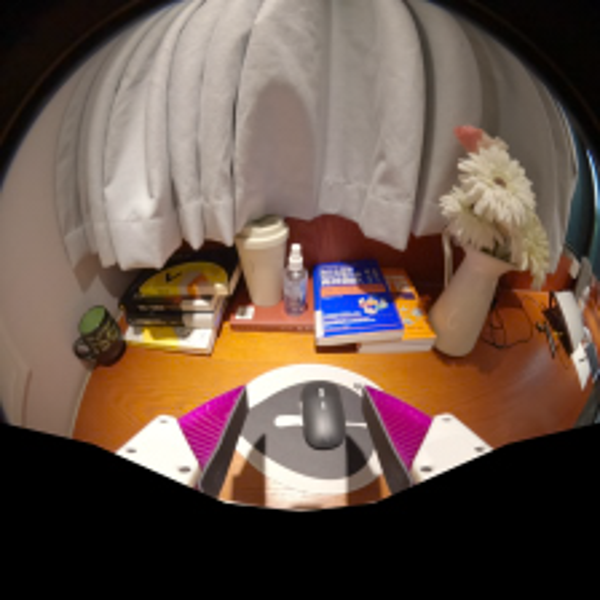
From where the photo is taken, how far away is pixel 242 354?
397mm

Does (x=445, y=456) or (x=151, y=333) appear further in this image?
(x=151, y=333)

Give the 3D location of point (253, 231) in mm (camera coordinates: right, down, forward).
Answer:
(-73, -104, 346)

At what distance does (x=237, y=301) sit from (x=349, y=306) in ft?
0.733

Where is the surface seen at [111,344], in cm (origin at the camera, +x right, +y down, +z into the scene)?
(-36.9, 8.8, 33.5)

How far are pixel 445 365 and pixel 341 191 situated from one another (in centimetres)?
38.0

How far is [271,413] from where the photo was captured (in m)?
0.314

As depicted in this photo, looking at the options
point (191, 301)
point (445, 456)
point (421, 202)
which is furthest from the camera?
point (191, 301)

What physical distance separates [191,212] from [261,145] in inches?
5.01

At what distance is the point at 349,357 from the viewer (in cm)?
39.2

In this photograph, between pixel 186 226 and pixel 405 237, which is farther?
pixel 405 237

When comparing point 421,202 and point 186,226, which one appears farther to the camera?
point 421,202

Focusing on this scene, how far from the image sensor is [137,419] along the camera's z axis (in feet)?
0.916

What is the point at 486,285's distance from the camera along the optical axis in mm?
292

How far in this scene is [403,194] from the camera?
26.6 centimetres

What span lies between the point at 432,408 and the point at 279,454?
0.812 feet

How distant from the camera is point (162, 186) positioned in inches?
8.56

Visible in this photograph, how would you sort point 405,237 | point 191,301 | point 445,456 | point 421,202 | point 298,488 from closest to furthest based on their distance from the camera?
point 445,456 → point 298,488 → point 405,237 → point 421,202 → point 191,301

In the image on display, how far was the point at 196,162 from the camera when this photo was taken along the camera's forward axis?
23.4 cm

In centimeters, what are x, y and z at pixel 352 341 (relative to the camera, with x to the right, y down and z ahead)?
(8.5, 6.9, 37.3)

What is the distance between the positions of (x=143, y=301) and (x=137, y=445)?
420 millimetres

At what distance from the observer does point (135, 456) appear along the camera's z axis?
0.188ft

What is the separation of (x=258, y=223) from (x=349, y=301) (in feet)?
0.691
